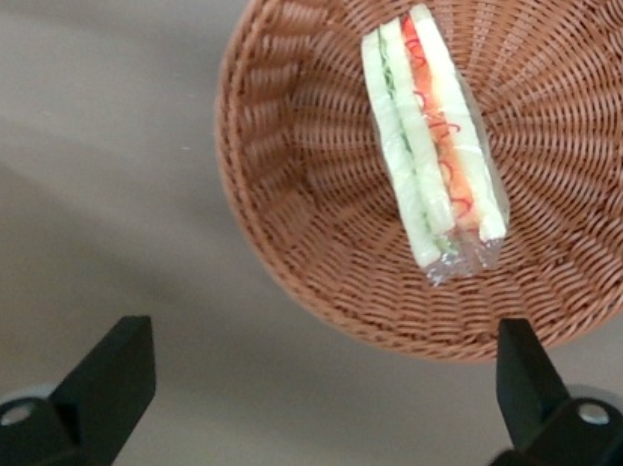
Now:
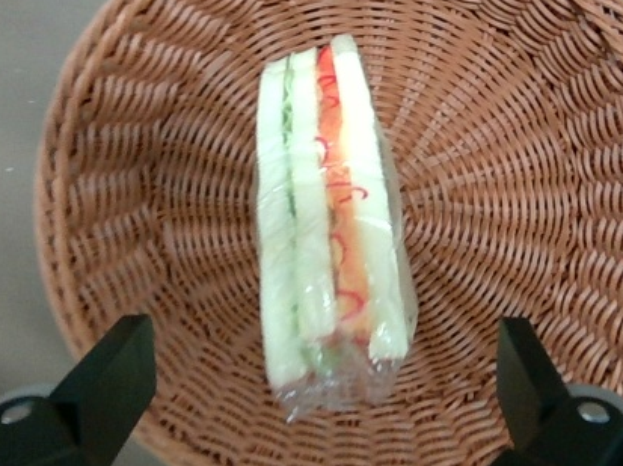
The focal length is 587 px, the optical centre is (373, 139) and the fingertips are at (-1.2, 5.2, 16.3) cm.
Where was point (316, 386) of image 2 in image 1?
[449, 263]
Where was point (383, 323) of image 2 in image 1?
[487, 216]
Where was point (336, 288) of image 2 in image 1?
[450, 198]
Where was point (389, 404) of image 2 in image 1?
[498, 275]
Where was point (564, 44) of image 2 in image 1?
out of view
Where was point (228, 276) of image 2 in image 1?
[361, 200]
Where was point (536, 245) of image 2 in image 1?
[597, 138]
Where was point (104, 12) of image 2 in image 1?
[241, 25]
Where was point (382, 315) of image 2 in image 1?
[485, 211]
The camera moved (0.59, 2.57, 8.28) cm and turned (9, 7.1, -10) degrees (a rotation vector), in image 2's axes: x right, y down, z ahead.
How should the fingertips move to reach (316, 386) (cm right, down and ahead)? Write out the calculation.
In image 1: (449, 263)
Lens distortion: small
Without the rotation = (449, 263) rotated by (-9, -7.1, 10) degrees = (346, 368)
Disparity in x = 346 − 316 = 30 px
Pixels from centre = 346 − 373 = -27 px
Depth = (focal length × move right − pixels from centre × move ahead) / disparity = (587 × 0.59 − (-27) × 8.28) / 30 = (346.33 − (-223.56)) / 30 = 569.89 / 30 = 19.0 cm
Right of the camera = (x − centre x) × depth / focal length = (316 − 373) × 19.0 / 587 = -1.8 cm
Down from the camera = (y − centre y) × depth / focal length = (386 − 139) × 19.0 / 587 = 8.0 cm
Offset = (right, down, depth) − fingertips = (-1.8, 8.0, 19.0) − (-1.2, 5.2, 16.3) = (-0.6, 2.8, 2.7) cm
If I closed now, would that point be between the fingertips? no
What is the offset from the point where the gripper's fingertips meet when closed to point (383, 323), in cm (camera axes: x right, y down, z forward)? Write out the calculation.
In image 1: (487, 216)
Lens distortion: small
Without the rotation = (487, 216) rotated by (-9, -7.1, 10) degrees = (392, 323)
Disparity in x = 392 − 383 = 9 px, too small to triangulate
Depth by eye ≈ 19.1 cm
Right of the camera = (x − centre x) × depth / focal length = (383 − 373) × 19.1 / 587 = 0.3 cm
Down from the camera = (y − centre y) × depth / focal length = (323 − 139) × 19.1 / 587 = 6.0 cm
Offset = (right, down, depth) − fingertips = (0.3, 6.0, 19.1) − (-1.2, 5.2, 16.3) = (1.5, 0.8, 2.8) cm
If I closed now, would that point be between the fingertips? no
